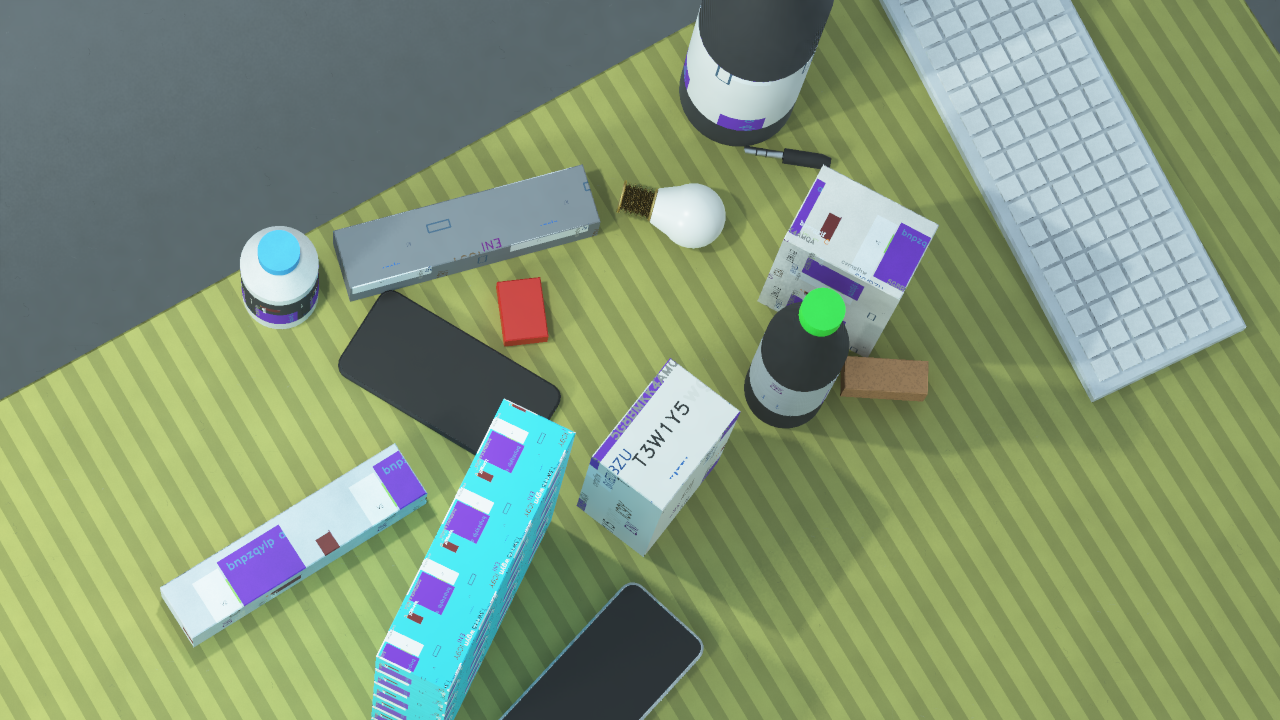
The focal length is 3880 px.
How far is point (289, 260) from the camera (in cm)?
273.2
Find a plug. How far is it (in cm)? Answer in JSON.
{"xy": [792, 156], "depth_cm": 288.8}
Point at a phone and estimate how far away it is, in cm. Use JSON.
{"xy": [439, 372], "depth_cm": 283.0}
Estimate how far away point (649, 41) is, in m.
3.65
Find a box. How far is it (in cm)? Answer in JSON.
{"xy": [294, 545], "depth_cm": 276.1}
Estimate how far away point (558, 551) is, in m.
2.81
